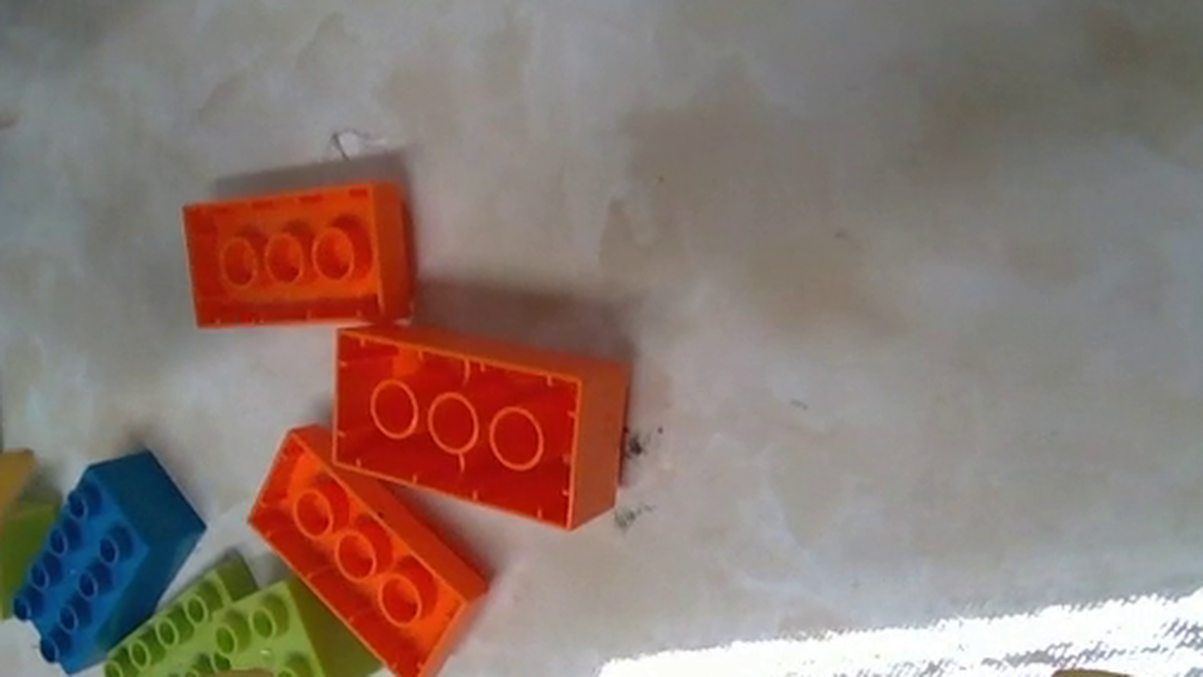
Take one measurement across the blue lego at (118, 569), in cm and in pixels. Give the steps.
Real span ≈ 3.5 cm
Edges: (53, 529), (161, 595)
Apparent span = √((161 − 53)² + (595 − 529)²) = 127 px
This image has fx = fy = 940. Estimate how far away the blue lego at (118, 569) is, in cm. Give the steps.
Distance from the camera = focal length × real span / apparent span = 940 × 3.5 / 127 = 25.9 cm
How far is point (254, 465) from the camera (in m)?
0.258
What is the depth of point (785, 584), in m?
0.193
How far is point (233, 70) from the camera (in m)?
0.242
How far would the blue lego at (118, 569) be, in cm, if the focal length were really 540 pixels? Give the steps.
Distance from the camera = focal length × real span / apparent span = 540 × 3.5 / 127 = 14.9 cm
